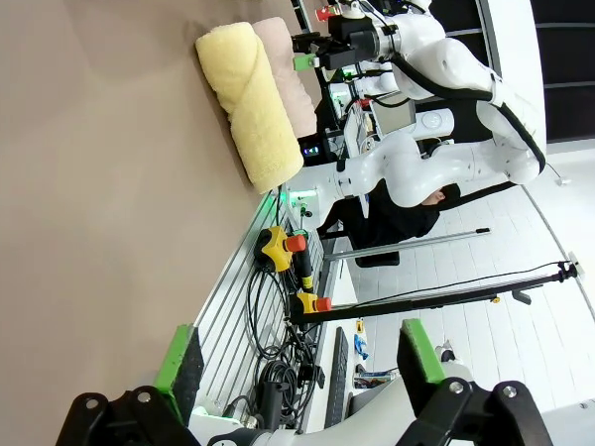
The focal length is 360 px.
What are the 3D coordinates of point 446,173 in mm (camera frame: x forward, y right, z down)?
(847, 376, -125)

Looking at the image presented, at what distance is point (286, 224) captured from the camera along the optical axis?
0.98m

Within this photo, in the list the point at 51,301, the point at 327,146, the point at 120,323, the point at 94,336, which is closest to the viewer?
the point at 51,301

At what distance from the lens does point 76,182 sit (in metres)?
0.22

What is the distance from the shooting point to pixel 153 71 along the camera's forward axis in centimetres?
32.1

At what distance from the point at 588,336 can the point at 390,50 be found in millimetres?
2319

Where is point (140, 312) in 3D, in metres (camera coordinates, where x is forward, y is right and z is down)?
(0.263, -0.126, 0.071)

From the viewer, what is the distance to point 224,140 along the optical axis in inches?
17.43

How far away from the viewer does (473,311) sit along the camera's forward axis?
234.9 cm

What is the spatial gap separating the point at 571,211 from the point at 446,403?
3.69m

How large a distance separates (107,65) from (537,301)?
108.65 inches

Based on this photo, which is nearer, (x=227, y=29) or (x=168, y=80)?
(x=168, y=80)

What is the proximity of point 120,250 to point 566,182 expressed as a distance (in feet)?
13.67

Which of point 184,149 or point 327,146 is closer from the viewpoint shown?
point 184,149

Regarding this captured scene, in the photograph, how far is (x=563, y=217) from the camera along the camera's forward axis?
2.71m

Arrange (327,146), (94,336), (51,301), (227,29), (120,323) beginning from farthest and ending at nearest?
(327,146), (227,29), (120,323), (94,336), (51,301)

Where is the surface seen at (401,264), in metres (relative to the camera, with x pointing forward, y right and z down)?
(3.159, 0.944, 0.371)

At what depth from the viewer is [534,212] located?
2.98m

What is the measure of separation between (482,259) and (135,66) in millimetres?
3082

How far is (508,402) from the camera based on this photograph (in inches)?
3.32

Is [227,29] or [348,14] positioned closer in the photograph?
[227,29]

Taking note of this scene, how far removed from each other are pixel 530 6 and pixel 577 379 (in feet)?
12.76

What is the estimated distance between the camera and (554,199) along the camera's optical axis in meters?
2.97
